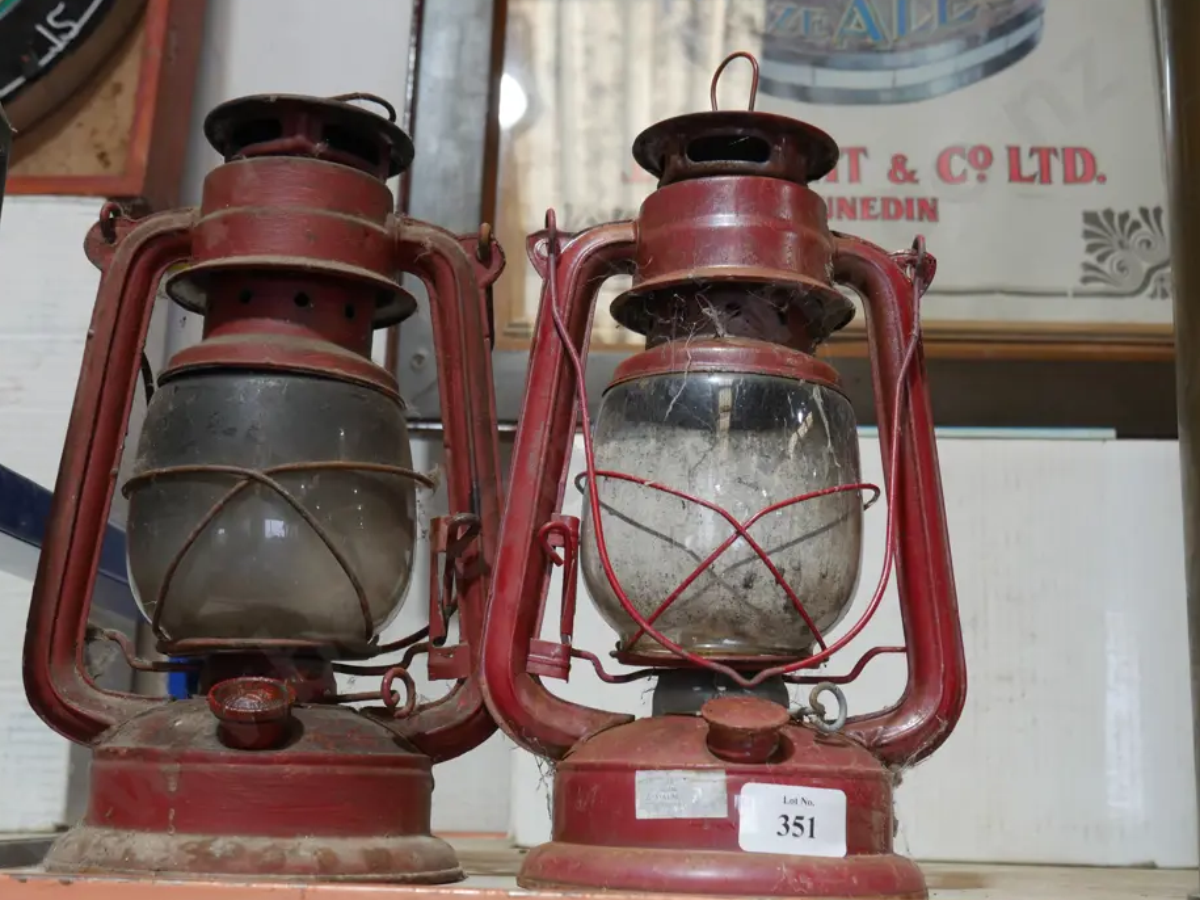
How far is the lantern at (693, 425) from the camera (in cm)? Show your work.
Endpoints: (746, 54), (746, 897)
Physical size ≈ 30.3 cm
Apparent size = 897 - 54 = 843 px
Focal length ≈ 1550 px
Distance = focal length * physical size / apparent size = 1550 * 30.3 / 843 = 55.7 cm
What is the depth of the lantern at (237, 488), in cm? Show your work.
Endpoints: (271, 93), (252, 878)
Physical size ≈ 28.5 cm
Apparent size = sqrt((271 - 252)^2 + (878 - 93)^2) = 785 px
Distance = focal length * physical size / apparent size = 1550 * 28.5 / 785 = 56.3 cm
